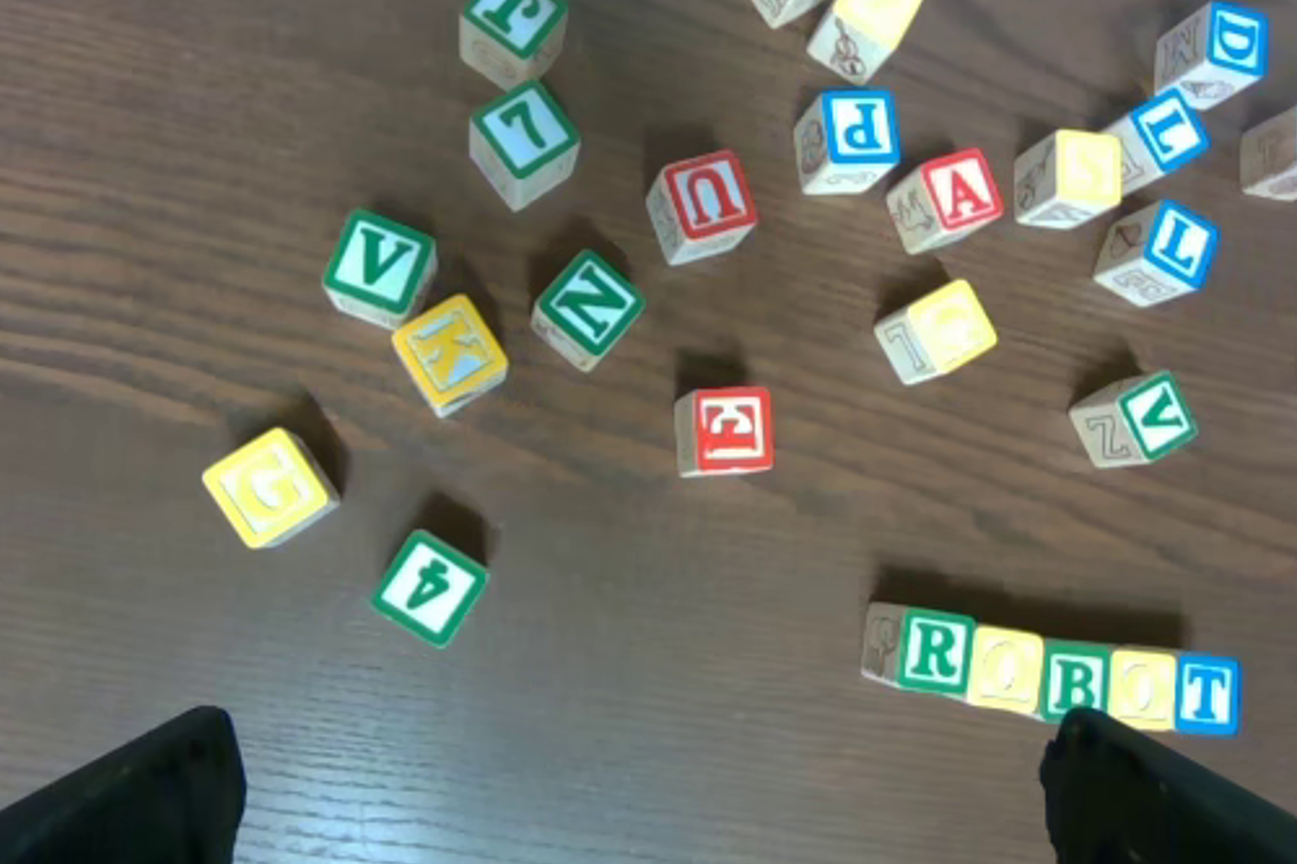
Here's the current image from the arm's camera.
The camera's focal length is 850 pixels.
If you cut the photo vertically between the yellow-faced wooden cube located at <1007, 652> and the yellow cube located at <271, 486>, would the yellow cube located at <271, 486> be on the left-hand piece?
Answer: yes
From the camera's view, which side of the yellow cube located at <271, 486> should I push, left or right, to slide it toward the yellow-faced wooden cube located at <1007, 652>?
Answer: left
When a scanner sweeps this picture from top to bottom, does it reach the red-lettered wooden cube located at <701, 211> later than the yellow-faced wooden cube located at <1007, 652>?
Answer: no
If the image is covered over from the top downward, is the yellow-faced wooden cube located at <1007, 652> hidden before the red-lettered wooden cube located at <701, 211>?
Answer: no
